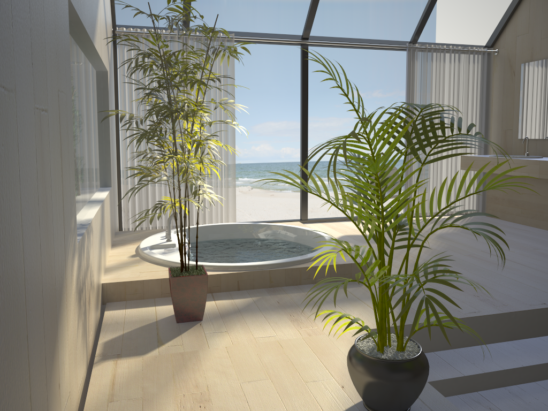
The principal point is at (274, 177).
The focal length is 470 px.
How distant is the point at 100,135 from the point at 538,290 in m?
3.31

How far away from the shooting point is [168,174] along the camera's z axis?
5019 millimetres

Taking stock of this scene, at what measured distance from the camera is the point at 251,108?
616 inches

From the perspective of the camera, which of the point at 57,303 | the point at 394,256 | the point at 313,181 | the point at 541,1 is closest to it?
the point at 57,303

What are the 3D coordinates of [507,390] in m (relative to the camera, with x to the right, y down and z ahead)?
(1.18, 1.08, 2.39)

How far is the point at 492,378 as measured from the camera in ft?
7.86

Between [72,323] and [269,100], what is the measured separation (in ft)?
47.1

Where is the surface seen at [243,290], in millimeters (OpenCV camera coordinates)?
(-200, 751, 3128)

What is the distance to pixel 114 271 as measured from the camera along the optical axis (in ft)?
10.3

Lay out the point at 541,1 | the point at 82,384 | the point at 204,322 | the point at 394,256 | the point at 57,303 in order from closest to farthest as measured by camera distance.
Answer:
the point at 57,303, the point at 82,384, the point at 204,322, the point at 394,256, the point at 541,1

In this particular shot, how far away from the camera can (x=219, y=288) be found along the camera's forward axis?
10.1 ft

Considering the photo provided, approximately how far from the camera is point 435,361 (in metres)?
2.50

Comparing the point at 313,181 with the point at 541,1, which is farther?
the point at 541,1

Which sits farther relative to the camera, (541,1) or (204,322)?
(541,1)

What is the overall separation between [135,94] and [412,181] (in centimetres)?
336

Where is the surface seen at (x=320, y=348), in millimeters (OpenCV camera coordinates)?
(222, 824, 2275)

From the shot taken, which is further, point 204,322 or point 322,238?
point 322,238

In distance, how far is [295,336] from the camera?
2416mm

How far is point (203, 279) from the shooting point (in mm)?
2577

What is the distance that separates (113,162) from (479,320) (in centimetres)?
324

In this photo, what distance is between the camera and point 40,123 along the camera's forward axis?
1271 mm

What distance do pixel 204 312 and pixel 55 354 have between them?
4.19 feet

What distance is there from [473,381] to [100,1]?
3353 millimetres
